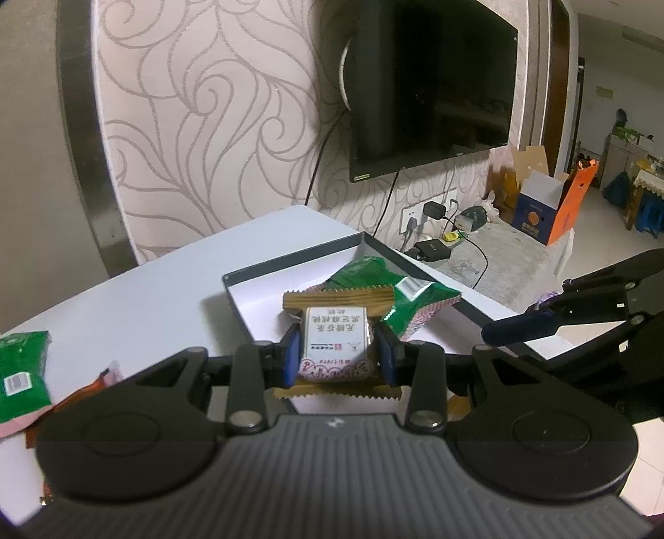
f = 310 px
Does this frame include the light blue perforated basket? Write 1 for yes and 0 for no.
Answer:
0
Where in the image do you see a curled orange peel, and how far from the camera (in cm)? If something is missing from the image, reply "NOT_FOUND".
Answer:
NOT_FOUND
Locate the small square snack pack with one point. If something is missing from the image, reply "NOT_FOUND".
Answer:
(334, 340)
